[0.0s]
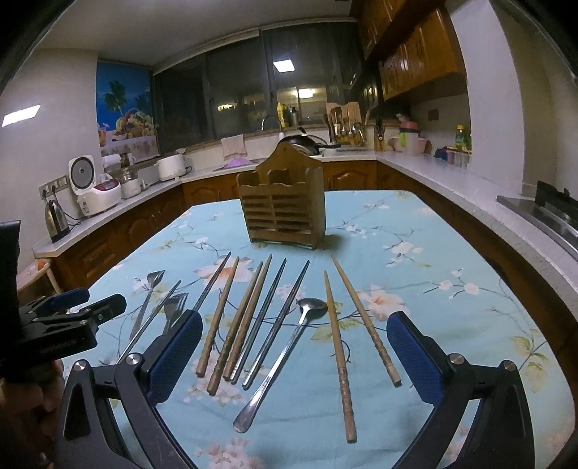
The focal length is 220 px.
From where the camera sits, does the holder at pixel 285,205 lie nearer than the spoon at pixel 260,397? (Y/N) N
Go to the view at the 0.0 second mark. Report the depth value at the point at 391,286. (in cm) That's 26.9 cm.
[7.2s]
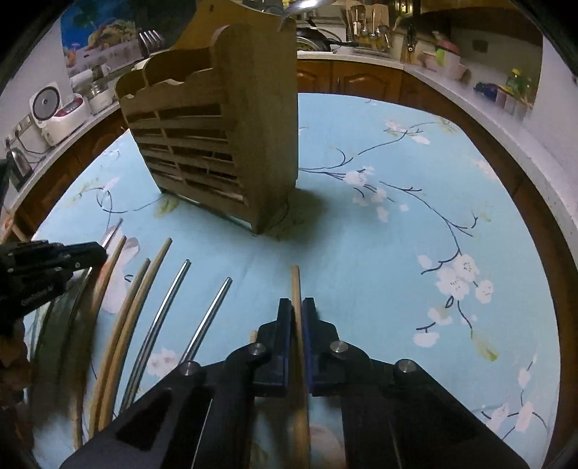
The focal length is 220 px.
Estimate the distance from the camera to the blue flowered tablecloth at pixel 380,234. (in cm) Approximately 15.5 cm.
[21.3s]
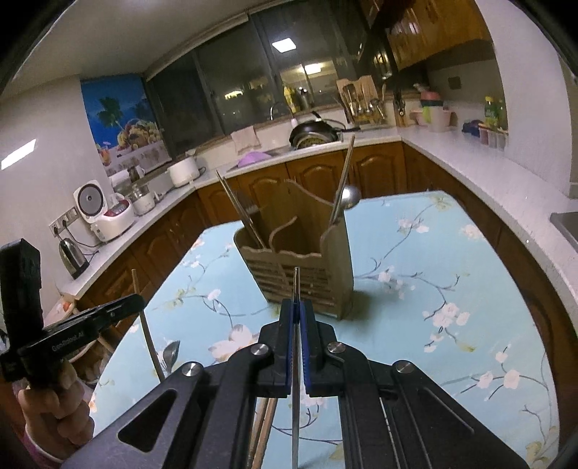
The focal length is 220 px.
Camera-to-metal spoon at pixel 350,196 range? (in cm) That's 26.5 cm.
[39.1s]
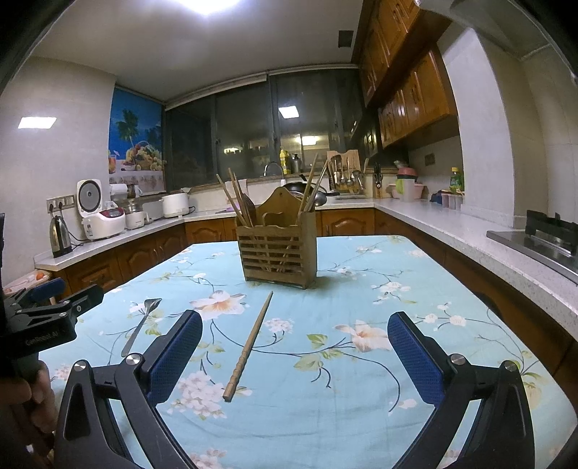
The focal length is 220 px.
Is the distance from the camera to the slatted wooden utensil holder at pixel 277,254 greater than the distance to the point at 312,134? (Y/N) N
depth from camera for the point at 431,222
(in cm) Approximately 62.7 cm.
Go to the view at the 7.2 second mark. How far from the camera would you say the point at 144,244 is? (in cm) It's about 16.4 cm away.
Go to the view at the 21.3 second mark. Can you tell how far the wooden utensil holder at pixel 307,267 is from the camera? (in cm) Roughly 27.1 cm from the viewpoint.
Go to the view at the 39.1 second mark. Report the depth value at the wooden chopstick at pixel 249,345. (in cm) That's 25.5 cm.
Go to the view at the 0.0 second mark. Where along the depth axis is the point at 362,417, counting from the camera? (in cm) Maybe 13.1 cm.
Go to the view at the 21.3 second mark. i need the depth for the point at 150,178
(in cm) I'd estimate 164.2 cm.
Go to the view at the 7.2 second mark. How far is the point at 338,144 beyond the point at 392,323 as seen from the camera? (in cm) The point at 338,144 is farther by 12.0 cm.
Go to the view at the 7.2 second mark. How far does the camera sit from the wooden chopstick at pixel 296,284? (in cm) Roughly 13.6 cm from the viewpoint.
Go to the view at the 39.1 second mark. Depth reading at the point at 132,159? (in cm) 166.9 cm from the camera.
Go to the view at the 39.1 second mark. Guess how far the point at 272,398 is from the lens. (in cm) 17.2 cm.
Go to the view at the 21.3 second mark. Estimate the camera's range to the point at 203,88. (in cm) The depth is 163.2 cm.
